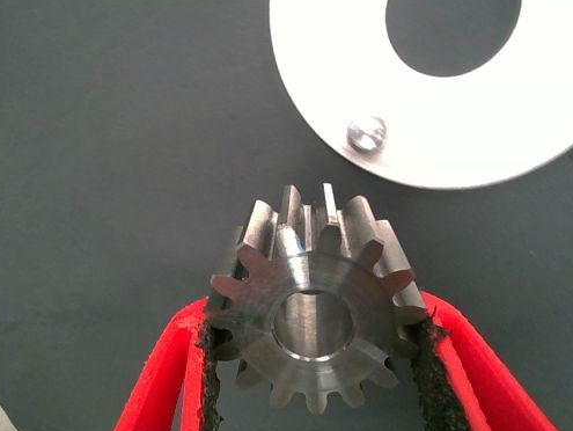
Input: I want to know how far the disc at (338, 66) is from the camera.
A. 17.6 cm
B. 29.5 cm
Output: A
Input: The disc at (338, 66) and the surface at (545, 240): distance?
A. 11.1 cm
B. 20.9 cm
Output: A
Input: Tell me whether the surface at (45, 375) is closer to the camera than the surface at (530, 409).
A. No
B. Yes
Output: A
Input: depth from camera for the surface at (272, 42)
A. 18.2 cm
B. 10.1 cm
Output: A
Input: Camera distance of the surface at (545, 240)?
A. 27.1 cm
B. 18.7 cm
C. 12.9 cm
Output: B
